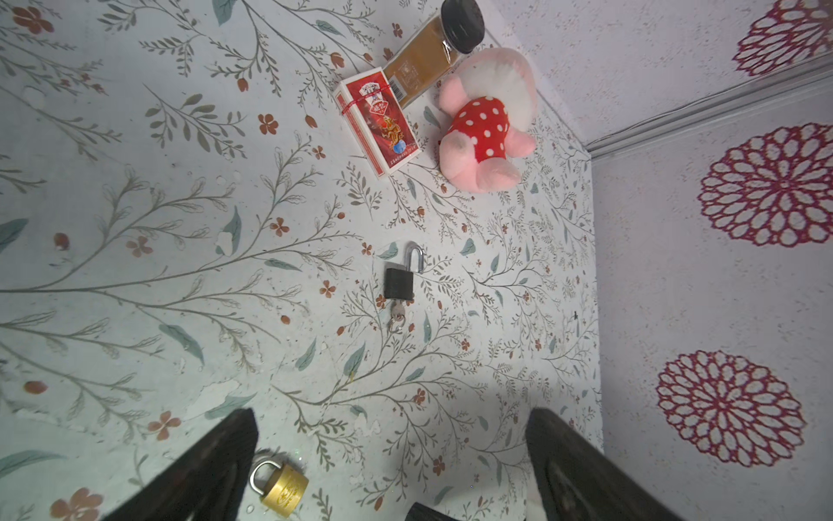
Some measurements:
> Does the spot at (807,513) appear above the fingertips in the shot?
no
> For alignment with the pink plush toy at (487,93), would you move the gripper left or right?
right
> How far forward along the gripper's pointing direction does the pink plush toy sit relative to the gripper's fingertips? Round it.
33 cm
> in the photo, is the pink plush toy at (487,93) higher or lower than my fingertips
higher
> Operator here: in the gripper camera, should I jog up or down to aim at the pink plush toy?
up
